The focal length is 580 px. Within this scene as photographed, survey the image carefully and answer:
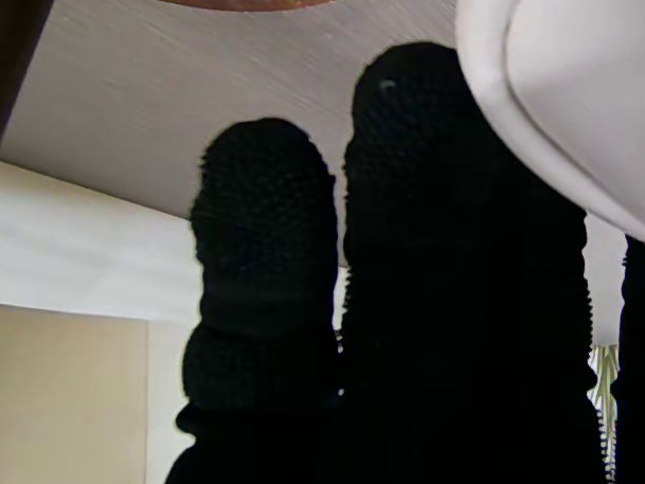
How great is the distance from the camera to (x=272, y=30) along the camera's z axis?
20.2 cm

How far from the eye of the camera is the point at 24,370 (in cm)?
32.6

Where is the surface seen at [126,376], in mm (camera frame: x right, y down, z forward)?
(-102, 73, 358)

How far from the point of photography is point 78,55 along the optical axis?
0.236m

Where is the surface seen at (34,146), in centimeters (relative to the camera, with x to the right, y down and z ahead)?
(-13.6, -4.8, 32.3)

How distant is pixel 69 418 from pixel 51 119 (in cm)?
14.8

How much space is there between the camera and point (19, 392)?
32.2cm

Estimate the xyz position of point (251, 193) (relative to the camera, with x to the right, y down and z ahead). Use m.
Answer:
(-0.010, -0.007, 0.090)

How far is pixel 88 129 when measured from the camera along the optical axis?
0.296m

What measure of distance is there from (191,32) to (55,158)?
156 mm

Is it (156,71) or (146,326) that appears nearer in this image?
(156,71)

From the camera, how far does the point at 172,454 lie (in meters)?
0.361

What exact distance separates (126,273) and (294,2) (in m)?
0.242

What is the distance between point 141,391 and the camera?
1.183 ft

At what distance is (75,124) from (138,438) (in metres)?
0.170

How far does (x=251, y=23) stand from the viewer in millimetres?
200

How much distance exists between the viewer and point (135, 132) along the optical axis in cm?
29.1

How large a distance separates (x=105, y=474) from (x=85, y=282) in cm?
10.1

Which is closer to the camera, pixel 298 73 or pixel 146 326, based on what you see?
pixel 298 73

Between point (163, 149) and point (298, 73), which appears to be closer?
point (298, 73)

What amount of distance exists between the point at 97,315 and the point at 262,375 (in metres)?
0.279
